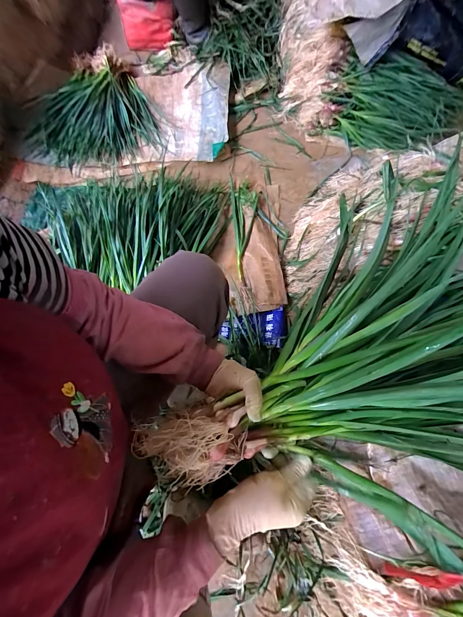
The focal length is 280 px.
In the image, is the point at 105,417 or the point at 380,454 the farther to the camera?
the point at 380,454

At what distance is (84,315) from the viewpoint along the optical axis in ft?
1.134

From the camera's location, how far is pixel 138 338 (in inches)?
15.01

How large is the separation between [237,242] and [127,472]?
0.736 meters

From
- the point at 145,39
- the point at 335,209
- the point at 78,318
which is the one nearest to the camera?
the point at 78,318

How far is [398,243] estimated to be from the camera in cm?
47.8

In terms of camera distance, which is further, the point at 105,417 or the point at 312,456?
the point at 312,456

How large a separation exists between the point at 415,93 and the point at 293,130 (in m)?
0.416

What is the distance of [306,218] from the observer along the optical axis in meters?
0.899

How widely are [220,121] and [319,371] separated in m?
1.155

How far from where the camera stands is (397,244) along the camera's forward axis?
0.479 m

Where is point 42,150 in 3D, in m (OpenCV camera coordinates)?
(-0.705, -0.591, 1.044)

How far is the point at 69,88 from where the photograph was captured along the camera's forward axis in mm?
1130

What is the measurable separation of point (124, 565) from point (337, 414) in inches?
11.37

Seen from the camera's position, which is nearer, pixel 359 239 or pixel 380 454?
pixel 380 454

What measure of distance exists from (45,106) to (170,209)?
737 millimetres

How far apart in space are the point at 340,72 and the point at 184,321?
1.203 meters

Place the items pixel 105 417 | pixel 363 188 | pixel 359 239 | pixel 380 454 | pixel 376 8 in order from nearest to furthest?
1. pixel 105 417
2. pixel 380 454
3. pixel 359 239
4. pixel 363 188
5. pixel 376 8

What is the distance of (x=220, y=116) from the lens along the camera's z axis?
1127 mm

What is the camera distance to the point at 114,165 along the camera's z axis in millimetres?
1020

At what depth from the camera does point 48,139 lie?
3.464 ft

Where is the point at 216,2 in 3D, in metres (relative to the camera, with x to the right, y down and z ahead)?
(-0.053, -1.109, 1.013)

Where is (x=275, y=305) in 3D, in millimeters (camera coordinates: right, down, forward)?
(131, -10, 829)
